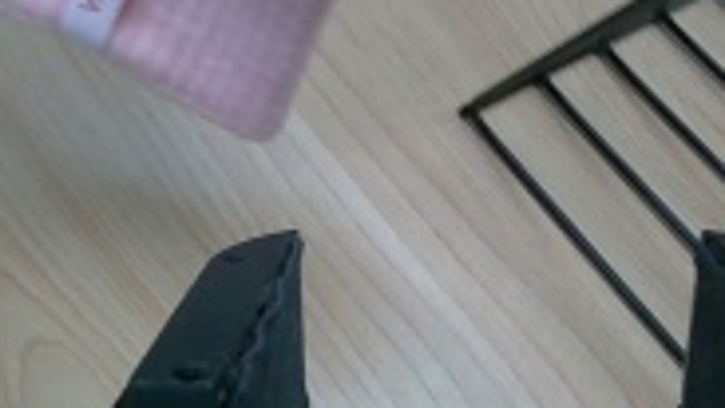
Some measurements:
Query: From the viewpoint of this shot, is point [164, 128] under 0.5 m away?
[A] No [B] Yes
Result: B
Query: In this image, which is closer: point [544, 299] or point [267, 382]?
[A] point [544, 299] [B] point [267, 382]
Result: B
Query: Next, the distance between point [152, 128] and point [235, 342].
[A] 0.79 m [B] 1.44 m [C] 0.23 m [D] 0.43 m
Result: C
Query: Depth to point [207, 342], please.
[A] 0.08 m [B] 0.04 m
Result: A
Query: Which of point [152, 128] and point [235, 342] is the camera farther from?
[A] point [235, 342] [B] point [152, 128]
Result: B
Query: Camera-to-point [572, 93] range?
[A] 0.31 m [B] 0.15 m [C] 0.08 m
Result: A
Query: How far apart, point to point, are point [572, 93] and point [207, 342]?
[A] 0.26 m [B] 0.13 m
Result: A
